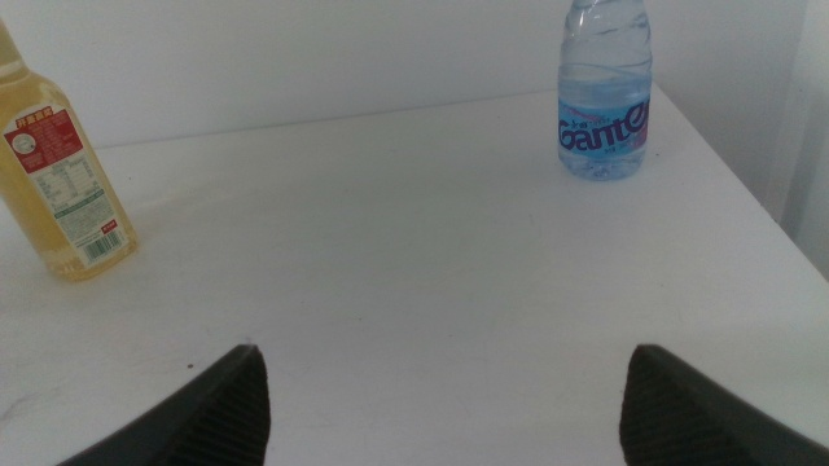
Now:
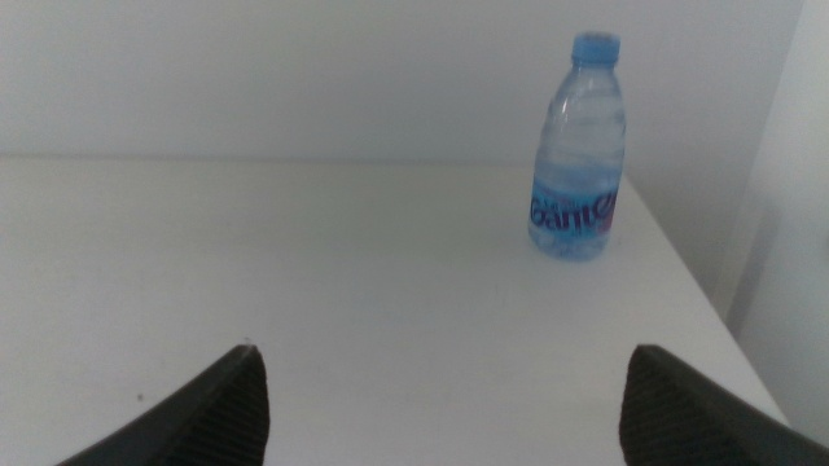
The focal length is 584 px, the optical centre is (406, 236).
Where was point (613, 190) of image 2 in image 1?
[645, 100]
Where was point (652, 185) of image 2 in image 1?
[688, 90]
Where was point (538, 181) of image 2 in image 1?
[563, 102]
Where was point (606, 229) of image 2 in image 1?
[642, 142]
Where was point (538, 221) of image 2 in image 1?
[568, 144]
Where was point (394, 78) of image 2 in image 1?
[400, 17]
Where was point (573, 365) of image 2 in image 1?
[619, 286]
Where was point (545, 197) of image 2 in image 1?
[573, 117]
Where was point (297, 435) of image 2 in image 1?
[346, 387]
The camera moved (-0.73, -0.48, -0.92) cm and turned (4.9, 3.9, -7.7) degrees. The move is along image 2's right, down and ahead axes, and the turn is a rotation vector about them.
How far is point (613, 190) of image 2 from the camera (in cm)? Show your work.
Match in image 1: (645, 100)
Lens distortion: small
With the camera's turn undone = (645, 100) rotated by (-4.9, -3.9, 7.7) degrees = (609, 184)
Shift in y = 184 - 190 = -6 px, too small to triangulate
Depth by eye: about 45.0 cm
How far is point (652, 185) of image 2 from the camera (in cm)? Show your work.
Match in image 1: (688, 90)
Lens distortion: small
With the camera's turn undone = (688, 90) rotated by (-4.9, -3.9, 7.7) degrees = (650, 180)
Shift in y = 180 - 185 = -5 px, too small to triangulate
Depth by eye: about 64.9 cm
